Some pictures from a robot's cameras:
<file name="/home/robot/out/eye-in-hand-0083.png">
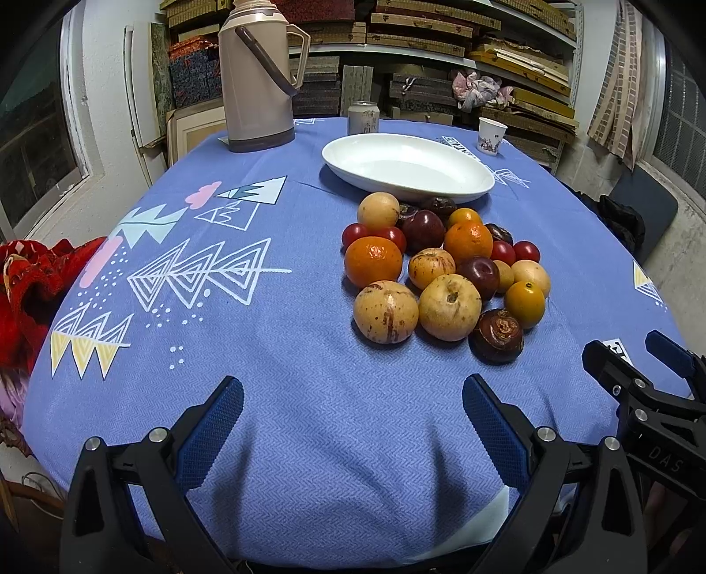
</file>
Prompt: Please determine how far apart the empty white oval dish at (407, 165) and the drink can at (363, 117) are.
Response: approx. 15.9cm

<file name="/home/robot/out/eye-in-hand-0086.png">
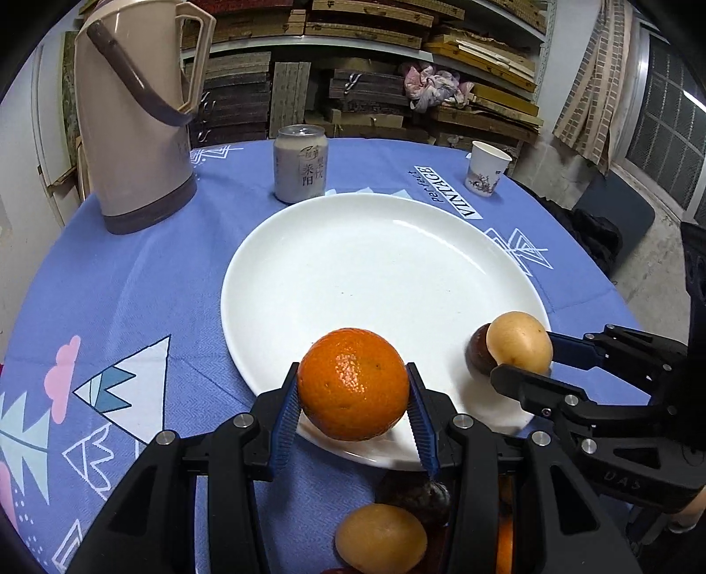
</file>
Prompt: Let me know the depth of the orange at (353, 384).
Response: approx. 9.2cm

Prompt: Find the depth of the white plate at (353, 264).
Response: approx. 23.9cm

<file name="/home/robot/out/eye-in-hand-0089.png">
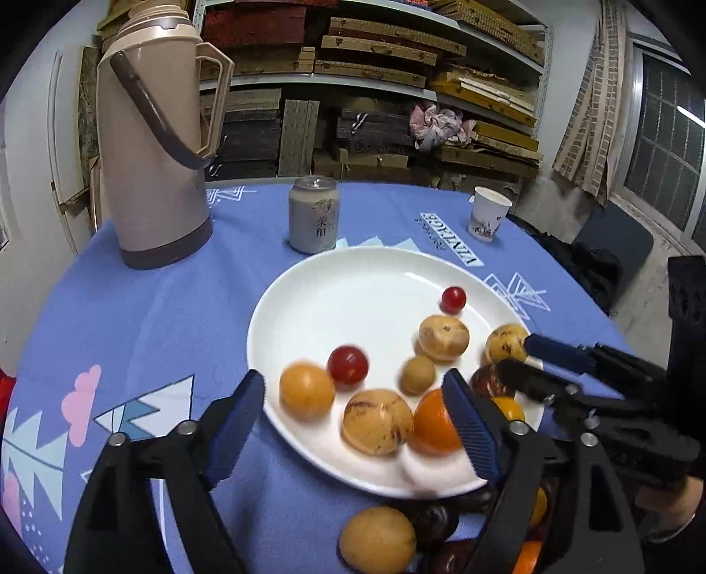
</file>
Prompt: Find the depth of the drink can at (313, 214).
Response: approx. 30.5cm

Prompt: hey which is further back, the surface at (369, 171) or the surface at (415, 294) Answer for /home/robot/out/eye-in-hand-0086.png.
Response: the surface at (369, 171)

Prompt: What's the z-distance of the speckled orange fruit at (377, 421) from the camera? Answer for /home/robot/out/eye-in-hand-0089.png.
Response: approx. 14.7cm

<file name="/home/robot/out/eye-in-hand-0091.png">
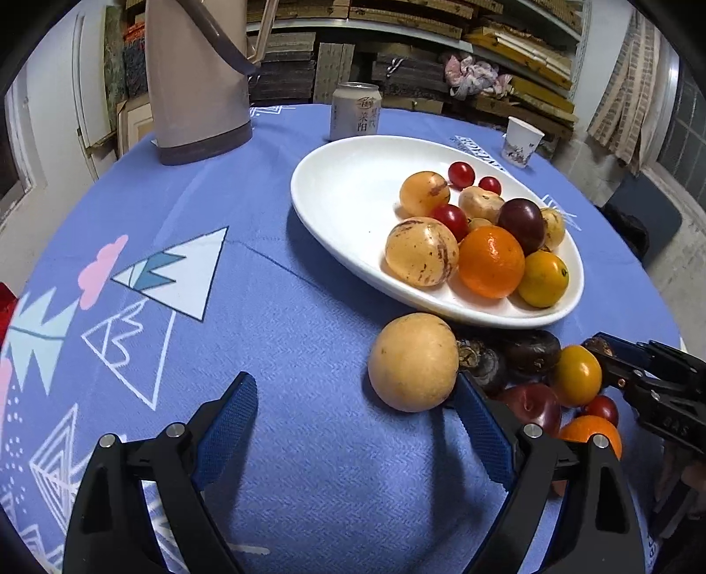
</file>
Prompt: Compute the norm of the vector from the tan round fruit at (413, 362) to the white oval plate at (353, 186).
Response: approx. 18.4cm

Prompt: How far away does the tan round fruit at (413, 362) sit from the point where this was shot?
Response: approx. 10.5cm

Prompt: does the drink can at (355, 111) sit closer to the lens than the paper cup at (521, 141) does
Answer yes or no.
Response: yes

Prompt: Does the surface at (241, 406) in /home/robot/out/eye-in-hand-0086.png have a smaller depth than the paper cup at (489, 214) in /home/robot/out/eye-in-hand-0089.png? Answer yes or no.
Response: yes

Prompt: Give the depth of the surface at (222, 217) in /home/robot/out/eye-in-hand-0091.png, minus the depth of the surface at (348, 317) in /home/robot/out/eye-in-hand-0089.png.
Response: -4.9cm

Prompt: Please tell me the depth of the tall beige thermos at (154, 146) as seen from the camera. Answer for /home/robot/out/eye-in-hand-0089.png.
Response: approx. 20.2cm

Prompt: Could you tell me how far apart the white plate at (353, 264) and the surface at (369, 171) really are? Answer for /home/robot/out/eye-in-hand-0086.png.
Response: approx. 23.6cm

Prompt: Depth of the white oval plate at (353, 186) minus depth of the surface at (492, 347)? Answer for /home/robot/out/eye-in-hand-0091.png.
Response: approx. 10.2cm

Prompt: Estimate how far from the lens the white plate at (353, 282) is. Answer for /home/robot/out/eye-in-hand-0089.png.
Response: approx. 28.6cm

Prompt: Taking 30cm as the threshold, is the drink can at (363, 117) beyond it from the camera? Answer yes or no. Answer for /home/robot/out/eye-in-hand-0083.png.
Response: yes

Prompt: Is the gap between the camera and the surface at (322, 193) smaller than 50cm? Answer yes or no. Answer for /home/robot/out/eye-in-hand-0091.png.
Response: yes

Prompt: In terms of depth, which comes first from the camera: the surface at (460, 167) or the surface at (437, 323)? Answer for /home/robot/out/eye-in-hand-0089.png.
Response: the surface at (437, 323)

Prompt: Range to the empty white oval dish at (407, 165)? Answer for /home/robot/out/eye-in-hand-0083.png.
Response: approx. 40.1cm

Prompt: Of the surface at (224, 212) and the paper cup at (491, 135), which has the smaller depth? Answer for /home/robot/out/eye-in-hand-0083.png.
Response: the surface at (224, 212)

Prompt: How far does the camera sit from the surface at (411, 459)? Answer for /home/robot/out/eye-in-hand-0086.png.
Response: approx. 11.2cm

